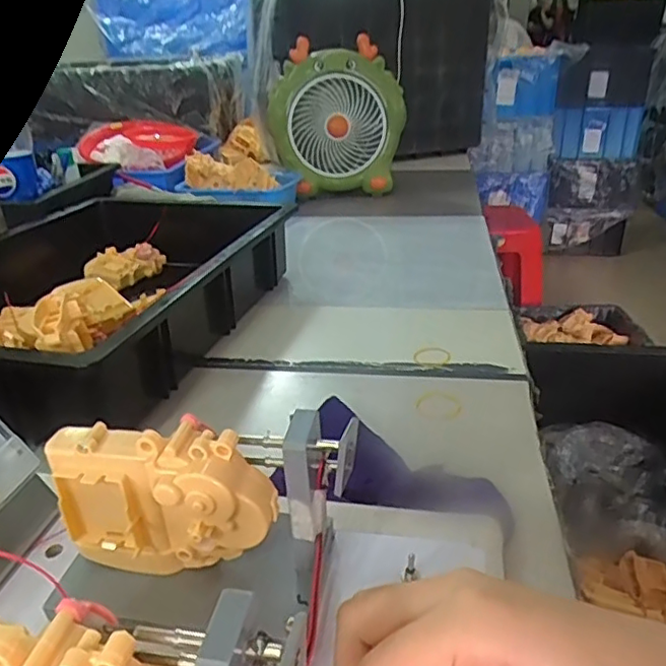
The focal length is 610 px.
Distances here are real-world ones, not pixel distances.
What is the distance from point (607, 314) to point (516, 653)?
69.40 inches

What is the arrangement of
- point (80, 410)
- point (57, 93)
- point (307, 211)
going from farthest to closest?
1. point (57, 93)
2. point (307, 211)
3. point (80, 410)

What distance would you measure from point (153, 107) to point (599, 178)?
6.627 feet

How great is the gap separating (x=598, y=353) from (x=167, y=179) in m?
0.813

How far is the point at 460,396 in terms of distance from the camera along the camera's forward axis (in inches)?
21.25

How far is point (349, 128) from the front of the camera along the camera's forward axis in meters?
1.164

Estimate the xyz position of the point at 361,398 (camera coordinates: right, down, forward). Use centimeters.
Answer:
(2.5, 5.7, 53.5)

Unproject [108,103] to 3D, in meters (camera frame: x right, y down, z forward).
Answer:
(-0.526, -0.538, 1.435)

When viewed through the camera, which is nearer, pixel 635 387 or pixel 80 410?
pixel 80 410

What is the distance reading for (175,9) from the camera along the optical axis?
1.940 metres

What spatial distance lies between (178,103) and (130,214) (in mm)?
680

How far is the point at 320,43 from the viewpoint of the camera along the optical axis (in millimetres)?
1343

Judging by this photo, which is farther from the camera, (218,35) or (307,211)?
(218,35)

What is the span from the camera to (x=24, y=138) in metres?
0.941

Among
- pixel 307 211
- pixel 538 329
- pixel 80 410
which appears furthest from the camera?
pixel 538 329

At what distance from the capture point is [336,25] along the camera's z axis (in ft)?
4.262

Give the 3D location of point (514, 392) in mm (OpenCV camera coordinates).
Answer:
(160, 53, 542)

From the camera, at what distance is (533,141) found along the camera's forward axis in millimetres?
2509

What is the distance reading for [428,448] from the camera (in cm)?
46.7

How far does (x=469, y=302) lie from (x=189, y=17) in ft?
5.452

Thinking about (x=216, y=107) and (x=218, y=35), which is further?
(x=218, y=35)

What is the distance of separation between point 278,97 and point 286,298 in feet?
1.926

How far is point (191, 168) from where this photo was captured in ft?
3.681
